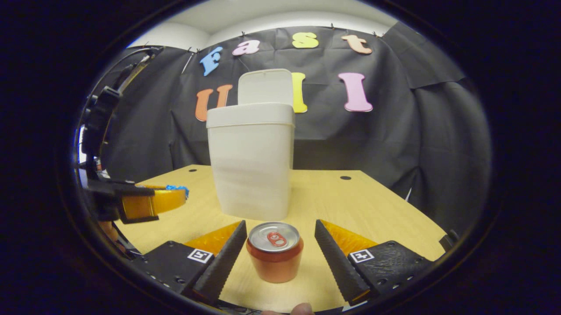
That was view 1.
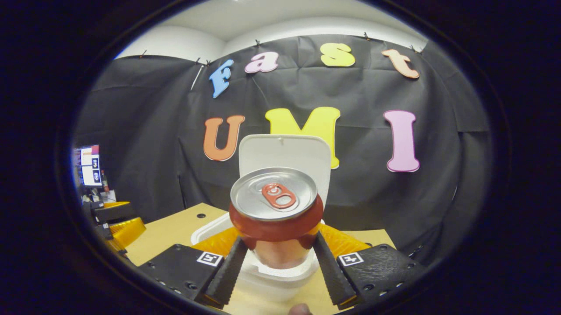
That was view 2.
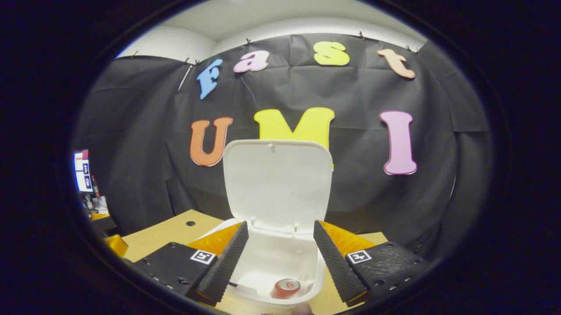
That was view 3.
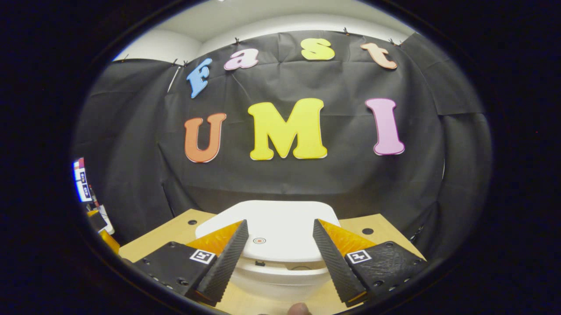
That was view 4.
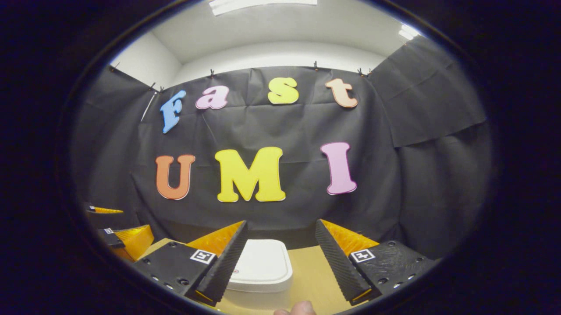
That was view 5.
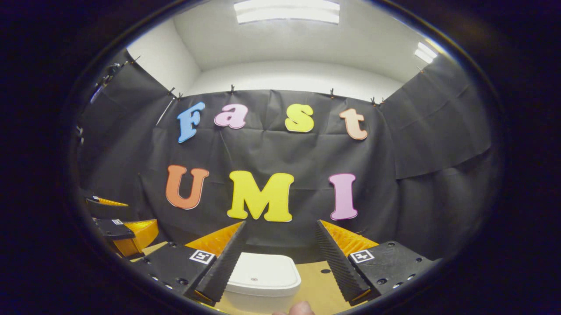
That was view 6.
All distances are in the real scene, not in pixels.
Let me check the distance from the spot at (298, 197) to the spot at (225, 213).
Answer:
41.1 cm
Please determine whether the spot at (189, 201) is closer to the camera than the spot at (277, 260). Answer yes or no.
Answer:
no
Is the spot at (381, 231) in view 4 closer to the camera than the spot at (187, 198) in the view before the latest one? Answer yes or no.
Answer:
yes
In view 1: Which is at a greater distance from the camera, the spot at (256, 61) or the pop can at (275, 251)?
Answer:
the spot at (256, 61)
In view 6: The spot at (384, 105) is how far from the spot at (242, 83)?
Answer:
158.1 cm
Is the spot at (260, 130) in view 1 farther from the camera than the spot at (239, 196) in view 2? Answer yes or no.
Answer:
yes
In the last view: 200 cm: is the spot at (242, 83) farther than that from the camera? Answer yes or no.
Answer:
no
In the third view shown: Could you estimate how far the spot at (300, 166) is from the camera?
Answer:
21.6 cm
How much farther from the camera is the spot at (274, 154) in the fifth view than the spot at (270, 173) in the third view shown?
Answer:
45.4 cm
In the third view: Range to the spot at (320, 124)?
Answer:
52.2 cm
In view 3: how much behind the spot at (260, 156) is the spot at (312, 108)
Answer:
29.7 cm
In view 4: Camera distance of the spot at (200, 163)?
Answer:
69.4 cm
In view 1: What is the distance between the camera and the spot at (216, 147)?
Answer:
27.9 cm
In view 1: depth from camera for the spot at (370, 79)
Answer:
55.1 cm
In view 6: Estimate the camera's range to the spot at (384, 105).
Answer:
82.6 cm
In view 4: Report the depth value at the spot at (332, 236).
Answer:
10.5 cm
